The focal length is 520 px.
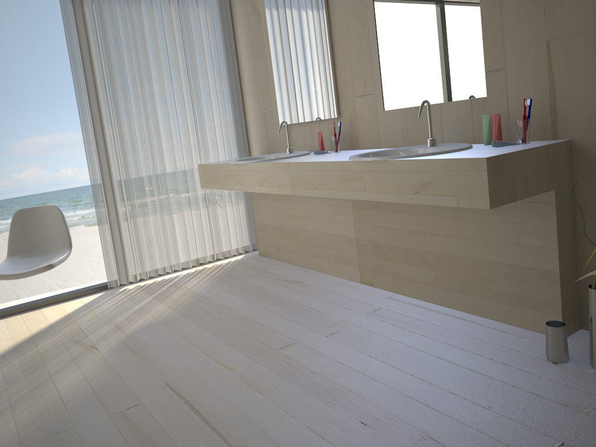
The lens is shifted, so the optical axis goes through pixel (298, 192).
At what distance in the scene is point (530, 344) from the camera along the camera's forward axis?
202 centimetres

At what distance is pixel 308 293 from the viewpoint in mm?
2964

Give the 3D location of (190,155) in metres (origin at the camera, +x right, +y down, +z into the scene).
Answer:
(-0.78, -0.27, 3.75)

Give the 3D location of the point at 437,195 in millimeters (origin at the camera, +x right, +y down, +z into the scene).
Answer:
(519, 10, 1911)

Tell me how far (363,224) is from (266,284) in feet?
2.50

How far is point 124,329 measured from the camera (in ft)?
9.02

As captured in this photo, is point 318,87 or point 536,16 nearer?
point 536,16

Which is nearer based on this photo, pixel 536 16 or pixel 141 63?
pixel 536 16

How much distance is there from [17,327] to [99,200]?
90 cm

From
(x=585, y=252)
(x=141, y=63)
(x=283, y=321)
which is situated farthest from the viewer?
(x=141, y=63)

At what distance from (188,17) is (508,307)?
2851 millimetres

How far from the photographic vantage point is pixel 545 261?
203 cm

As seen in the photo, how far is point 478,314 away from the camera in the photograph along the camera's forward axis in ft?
7.72

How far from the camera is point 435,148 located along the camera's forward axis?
2332 mm

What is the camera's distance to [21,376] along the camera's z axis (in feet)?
7.56

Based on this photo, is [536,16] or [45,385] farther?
[45,385]

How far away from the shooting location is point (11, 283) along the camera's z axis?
1229 centimetres

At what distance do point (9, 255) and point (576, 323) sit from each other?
2.94 metres

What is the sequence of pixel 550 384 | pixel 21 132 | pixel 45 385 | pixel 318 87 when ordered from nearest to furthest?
pixel 550 384 < pixel 45 385 < pixel 318 87 < pixel 21 132

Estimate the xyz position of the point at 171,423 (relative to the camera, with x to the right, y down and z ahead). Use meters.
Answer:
(-0.43, 0.79, 1.77)

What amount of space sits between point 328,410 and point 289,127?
2.23 m

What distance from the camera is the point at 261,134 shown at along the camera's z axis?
3940 mm

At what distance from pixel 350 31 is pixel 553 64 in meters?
1.23
